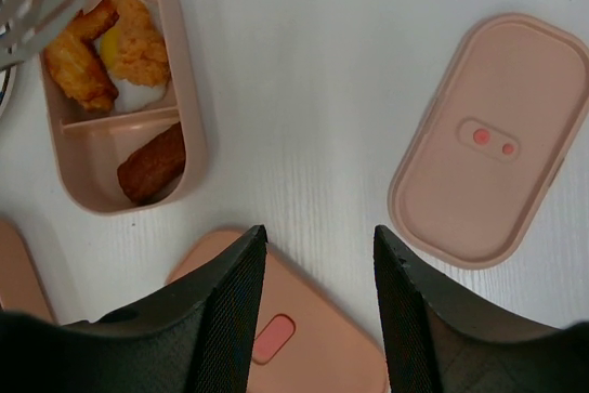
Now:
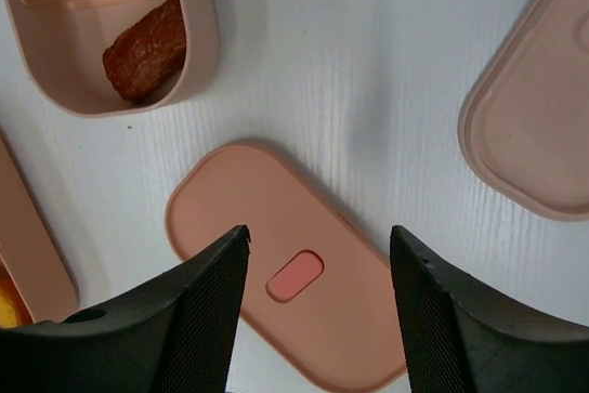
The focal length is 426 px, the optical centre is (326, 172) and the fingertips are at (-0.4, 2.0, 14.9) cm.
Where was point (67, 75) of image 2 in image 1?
[88, 185]
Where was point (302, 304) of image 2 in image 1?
[278, 365]
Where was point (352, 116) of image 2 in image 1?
[309, 204]
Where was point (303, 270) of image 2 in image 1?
[278, 332]
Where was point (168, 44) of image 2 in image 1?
[170, 158]
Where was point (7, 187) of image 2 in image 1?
[24, 283]
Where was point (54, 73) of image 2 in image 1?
[79, 184]
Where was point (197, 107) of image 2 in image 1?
[189, 205]
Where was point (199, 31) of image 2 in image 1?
[194, 148]
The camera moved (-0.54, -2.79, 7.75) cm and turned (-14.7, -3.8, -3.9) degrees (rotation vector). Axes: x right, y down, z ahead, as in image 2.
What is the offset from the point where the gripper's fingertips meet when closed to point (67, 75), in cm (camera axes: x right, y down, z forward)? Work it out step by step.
Same point in image 1: (88, 185)
Lens distortion: small
Corrected for the turn = (88, 185) rotated by (14.7, 3.8, 3.9) degrees = (121, 60)
Parallax in x = 121 - 67 = 54 px
Pixels from centre = 121 - 326 = -205 px
Depth = (focal length · move right - pixels from centre · move ahead) / parallax = (426 · (-0.54) - (-205) · 7.75) / 54 = (-230.04 - (-1588.75)) / 54 = 1358.71 / 54 = 25.2 cm
Right of the camera ≈ -15.6 cm
Down from the camera ≈ -5.8 cm
From the fingertips = (right, down, depth) - fingertips = (-15.6, -5.8, 25.2) - (-0.4, 2.0, 14.9) = (-15.2, -7.8, 10.3) cm
Between the fingers? no
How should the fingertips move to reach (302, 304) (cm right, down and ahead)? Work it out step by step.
Same point in image 1: (278, 365)
Lens distortion: small
Corrected for the turn = (278, 365) rotated by (14.7, 3.8, 3.9) degrees = (301, 242)
Parallax in y = 242 - 304 = -62 px
Pixels from centre = 242 - 172 = 70 px
Depth = (focal length · move down - pixels from centre · move ahead) / parallax = (426 · (-2.79) - 70 · 7.75) / (-62) = (-1188.54 - 542.5) / (-62) = -1731.04 / (-62) = 27.9 cm
Right of the camera = (x - centre x) · depth / focal length = (302 - 326) · 27.9 / 426 = -1.6 cm
Down from the camera = (y - centre y) · depth / focal length = (304 - 172) · 27.9 / 426 = 8.6 cm
From the fingertips = (right, down, depth) - fingertips = (-1.6, 8.6, 27.9) - (-0.4, 2.0, 14.9) = (-1.2, 6.6, 13.0) cm
Between the fingers? no
